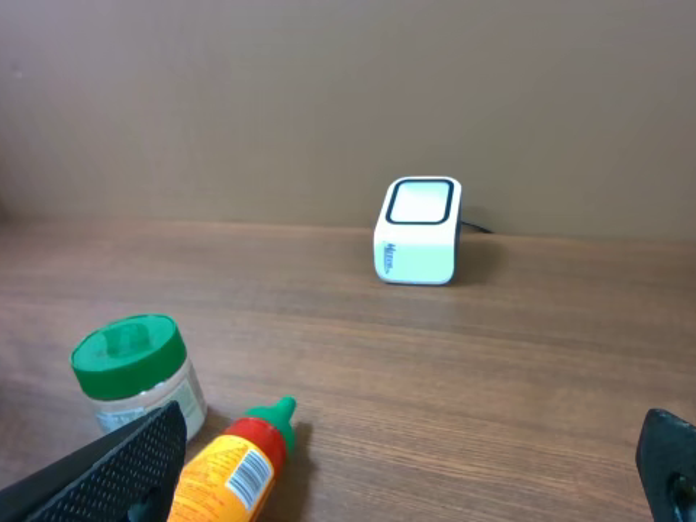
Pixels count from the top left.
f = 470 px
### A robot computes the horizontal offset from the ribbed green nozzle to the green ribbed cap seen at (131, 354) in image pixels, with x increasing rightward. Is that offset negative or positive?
negative

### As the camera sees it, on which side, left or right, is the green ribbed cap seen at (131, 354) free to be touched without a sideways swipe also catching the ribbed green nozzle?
left

